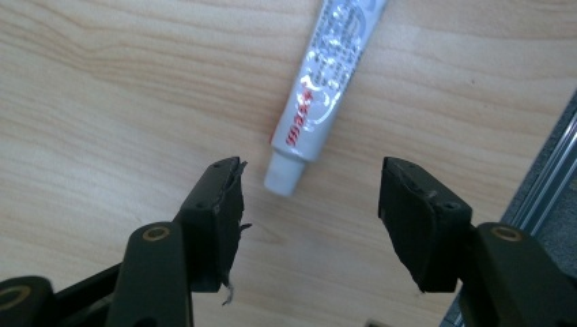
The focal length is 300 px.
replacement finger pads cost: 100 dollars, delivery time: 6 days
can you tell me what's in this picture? a white tube with red lettering and a white cap lies on a light wood-grain surface, with two black gripper fingers at the bottom and a dark grey panel edge on the right.
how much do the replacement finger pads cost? they cost 100 dollars.
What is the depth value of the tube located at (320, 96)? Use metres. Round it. About 0.11 meters.
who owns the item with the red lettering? i can't tell who owns it from a photo.
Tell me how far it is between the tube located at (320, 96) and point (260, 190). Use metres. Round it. About 0.05 meters.
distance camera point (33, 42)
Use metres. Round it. Looks like 0.12 meters.
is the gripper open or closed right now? it's open, with a wide gap between its two fingers.
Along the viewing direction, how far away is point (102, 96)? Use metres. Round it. Roughly 0.13 meters.
